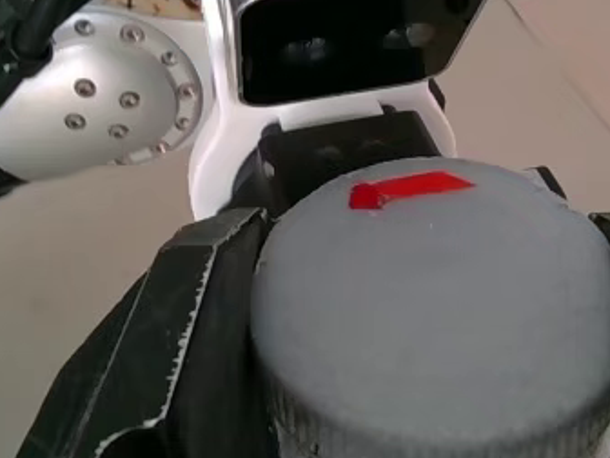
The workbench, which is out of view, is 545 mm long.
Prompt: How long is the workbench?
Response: 545 mm

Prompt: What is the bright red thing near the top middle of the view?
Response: It is a red mark, like a strip of tape or paint, on top of a round grey lid.

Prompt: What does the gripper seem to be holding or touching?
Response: a round grey cap or lid

Prompt: Tell me how far into the scene the surface at [440, 389] sits, measured from the camera. Measure in metres.
Response: 0.08 m

Prompt: what is distance of the surface at [511, 444] to the camera
Measure in metres.
Response: 0.07 m

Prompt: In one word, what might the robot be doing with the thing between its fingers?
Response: Gripping

